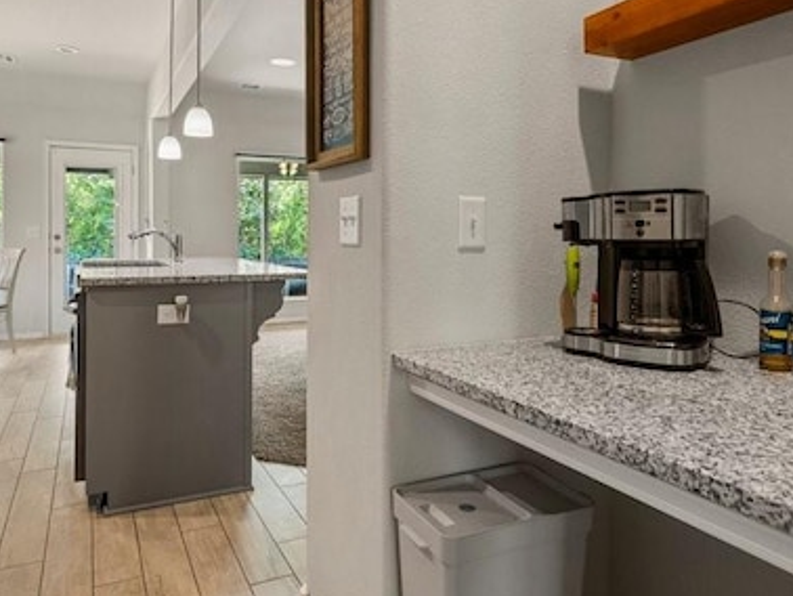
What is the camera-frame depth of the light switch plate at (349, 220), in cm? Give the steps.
Edge pixels: (349, 195), (349, 247)
Real size across the line of sight ≈ 12.8 cm
Apparent size = 247 − 195 = 52 px
Focal length ≈ 630 px
Depth = focal length × real size ÷ apparent size = 630 × 12.8 ÷ 52 = 155.1 cm
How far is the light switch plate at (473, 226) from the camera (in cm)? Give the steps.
Edge pixels: (472, 195), (472, 251)
Real size across the line of sight ≈ 13.0 cm
Apparent size = 251 − 195 = 56 px
Depth = focal length × real size ÷ apparent size = 630 × 13.0 ÷ 56 = 146.2 cm
